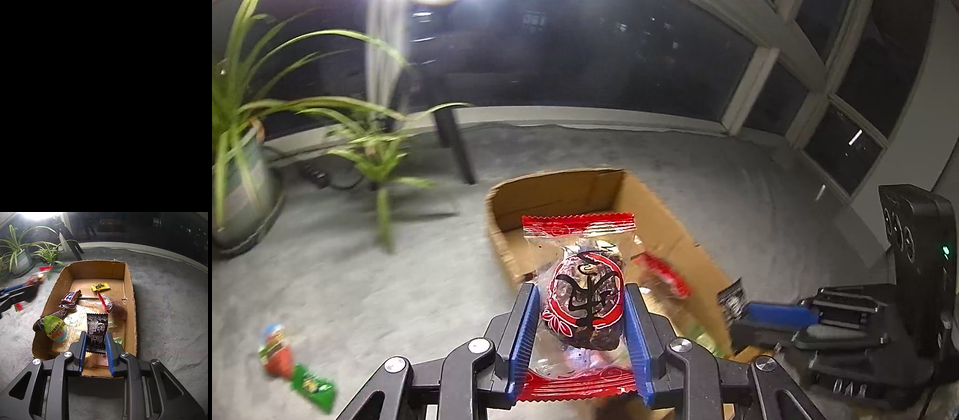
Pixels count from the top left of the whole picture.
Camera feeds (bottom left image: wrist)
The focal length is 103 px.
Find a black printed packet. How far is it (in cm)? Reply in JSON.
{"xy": [97, 326], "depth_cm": 12.3}
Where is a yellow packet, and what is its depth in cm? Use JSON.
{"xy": [100, 287], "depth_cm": 26.7}
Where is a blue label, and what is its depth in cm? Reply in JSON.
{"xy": [70, 300], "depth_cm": 21.4}
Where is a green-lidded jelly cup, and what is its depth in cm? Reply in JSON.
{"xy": [56, 331], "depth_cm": 16.3}
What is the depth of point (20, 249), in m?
0.29
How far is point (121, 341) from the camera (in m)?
0.20
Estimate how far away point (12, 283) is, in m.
0.39
